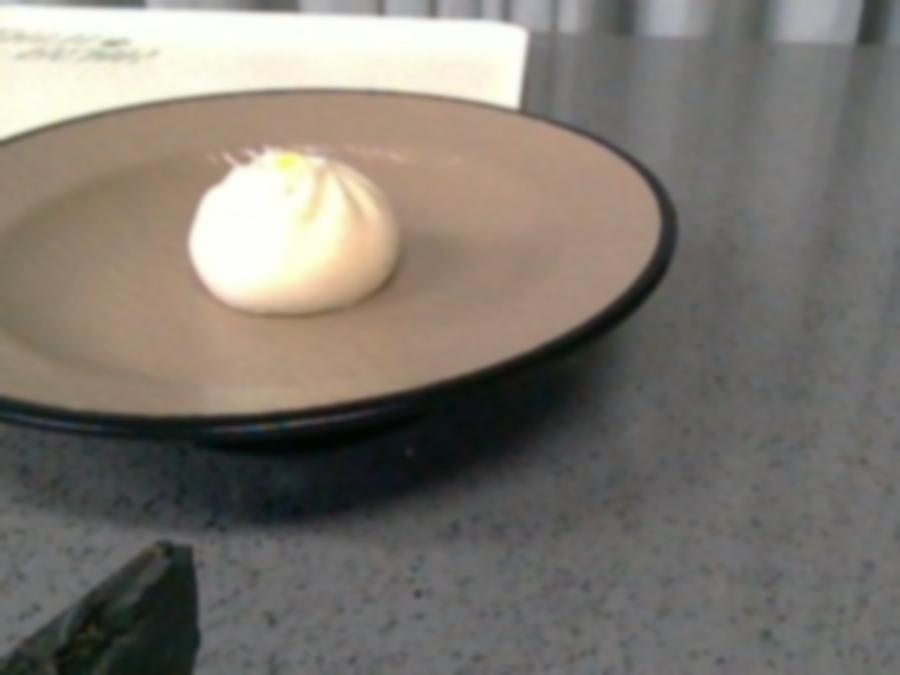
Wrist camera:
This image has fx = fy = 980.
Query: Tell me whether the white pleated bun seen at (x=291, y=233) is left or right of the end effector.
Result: Left.
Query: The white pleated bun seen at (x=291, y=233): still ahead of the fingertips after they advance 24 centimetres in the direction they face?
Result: No.
